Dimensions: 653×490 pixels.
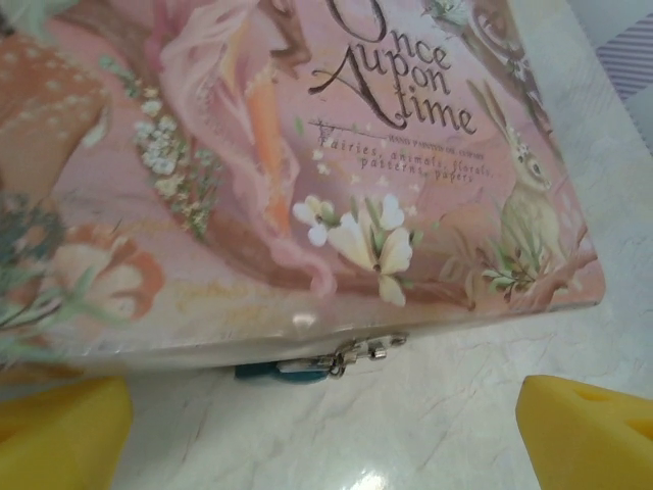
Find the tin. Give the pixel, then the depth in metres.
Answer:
[306, 153], 0.104 metres

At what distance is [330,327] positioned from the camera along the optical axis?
91 millimetres

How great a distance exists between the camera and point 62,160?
0.072 m

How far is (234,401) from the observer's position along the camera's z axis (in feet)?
0.514

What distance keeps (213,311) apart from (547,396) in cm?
7.0

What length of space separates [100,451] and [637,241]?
501 millimetres

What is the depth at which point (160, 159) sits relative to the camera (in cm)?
8.2

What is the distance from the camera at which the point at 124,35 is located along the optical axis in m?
0.087

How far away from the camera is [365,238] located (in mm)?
105

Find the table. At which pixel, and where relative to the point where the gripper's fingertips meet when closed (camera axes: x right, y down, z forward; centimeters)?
(408, 429), offset (4.2, 5.4, 10.1)

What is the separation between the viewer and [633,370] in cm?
32.2

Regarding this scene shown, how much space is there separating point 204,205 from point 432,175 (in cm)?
7.6

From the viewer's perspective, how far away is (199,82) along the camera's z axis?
9.3cm

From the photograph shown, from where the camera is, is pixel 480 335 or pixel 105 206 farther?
pixel 480 335

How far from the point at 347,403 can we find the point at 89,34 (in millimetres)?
164

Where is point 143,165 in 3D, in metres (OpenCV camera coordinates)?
(-0.036, -0.016, 0.080)

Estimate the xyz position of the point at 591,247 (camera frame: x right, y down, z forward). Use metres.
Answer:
(0.114, 0.000, 0.167)

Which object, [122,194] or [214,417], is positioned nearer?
[122,194]

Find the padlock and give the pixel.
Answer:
[278, 372]

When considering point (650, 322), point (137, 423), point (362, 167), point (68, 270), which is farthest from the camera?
point (650, 322)
